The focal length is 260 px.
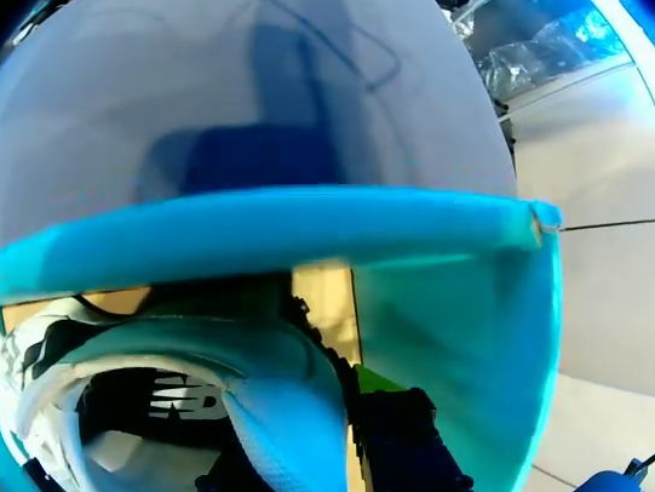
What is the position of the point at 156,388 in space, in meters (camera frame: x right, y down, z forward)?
(-0.088, 0.069, 0.093)

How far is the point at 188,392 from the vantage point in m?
0.10

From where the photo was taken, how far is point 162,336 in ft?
0.24

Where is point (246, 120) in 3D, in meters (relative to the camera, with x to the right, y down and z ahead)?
(-0.060, -0.094, 0.168)

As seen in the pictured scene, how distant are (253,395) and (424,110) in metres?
0.26

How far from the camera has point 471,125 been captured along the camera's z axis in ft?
0.76

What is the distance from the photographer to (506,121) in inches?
50.79

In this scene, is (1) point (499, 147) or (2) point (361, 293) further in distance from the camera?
(1) point (499, 147)

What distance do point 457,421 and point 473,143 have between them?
26.2 cm

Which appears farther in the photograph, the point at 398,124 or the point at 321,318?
the point at 398,124

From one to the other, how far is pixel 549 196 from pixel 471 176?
1294 mm

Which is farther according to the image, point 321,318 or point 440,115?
point 440,115

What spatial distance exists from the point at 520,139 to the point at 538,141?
0.16m

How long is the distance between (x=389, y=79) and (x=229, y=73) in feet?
0.48

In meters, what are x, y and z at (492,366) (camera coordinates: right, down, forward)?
(0.050, 0.036, 0.060)

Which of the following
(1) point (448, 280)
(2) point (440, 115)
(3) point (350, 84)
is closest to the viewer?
(1) point (448, 280)

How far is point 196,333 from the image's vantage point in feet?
0.25

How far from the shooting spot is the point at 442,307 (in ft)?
0.27

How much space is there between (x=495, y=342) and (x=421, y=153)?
187 mm

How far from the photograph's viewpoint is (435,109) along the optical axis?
0.717 ft

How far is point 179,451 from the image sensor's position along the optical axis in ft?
0.26

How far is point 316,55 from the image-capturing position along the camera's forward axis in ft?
0.62

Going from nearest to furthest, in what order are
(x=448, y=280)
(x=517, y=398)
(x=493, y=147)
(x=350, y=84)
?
1. (x=517, y=398)
2. (x=448, y=280)
3. (x=350, y=84)
4. (x=493, y=147)
